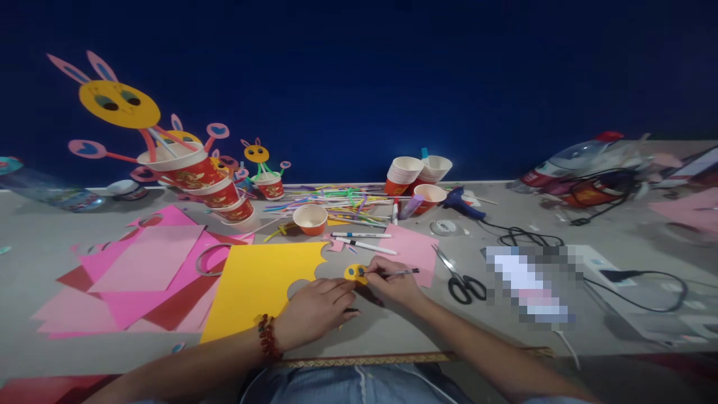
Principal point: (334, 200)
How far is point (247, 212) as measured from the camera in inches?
14.61

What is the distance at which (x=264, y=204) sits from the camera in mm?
492

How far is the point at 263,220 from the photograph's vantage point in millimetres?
449

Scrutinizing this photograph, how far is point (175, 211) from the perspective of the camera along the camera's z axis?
18.64 inches

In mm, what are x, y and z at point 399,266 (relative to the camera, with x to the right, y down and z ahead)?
(111, 151, 301)

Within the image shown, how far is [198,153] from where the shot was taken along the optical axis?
0.759 ft

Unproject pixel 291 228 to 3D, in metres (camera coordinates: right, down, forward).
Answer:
(-0.105, 0.092, 0.429)

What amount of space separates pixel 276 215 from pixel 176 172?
10.27 inches

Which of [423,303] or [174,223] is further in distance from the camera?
[174,223]

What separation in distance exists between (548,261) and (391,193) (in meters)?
0.334

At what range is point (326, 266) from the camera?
0.367 metres

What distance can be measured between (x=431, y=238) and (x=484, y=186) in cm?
32.5

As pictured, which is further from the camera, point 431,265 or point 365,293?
point 431,265

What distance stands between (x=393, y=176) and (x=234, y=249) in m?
0.430

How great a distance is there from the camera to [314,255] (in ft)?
1.255

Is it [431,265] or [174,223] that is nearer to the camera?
[431,265]

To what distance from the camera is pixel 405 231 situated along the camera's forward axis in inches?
16.75

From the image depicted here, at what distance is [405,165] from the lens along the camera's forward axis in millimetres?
461

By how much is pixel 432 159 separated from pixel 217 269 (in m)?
0.610

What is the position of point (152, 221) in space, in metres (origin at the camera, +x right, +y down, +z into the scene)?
(-0.470, 0.072, 0.452)

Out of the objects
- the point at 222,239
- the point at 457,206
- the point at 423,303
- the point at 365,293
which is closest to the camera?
the point at 423,303

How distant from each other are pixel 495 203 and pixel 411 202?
308 mm

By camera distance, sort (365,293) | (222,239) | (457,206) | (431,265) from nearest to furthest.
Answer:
(365,293), (431,265), (222,239), (457,206)
